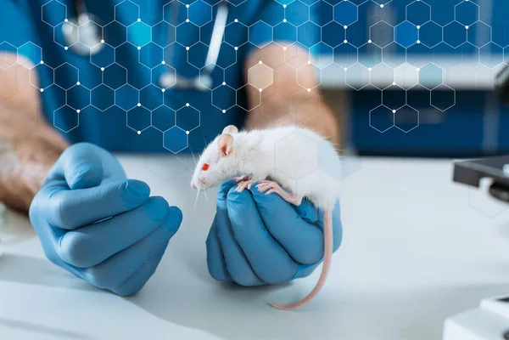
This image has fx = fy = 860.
> What's the depth to the blue latex glove at column 88, row 226, in inches? Reply in plain English.
The picture puts the blue latex glove at column 88, row 226 at a depth of 24.1 inches.
> How far should the jaws open to grab the blue latex glove at column 88, row 226, in inches? Reply in plain English.
For the blue latex glove at column 88, row 226, the width is 4.0 inches.
> Quick check: how far is the blue latex glove at column 88, row 226 from the white mouse at column 274, row 172, in inches? Reply in plain English.
A string stretched from the blue latex glove at column 88, row 226 to the white mouse at column 274, row 172 would measure 5.4 inches.
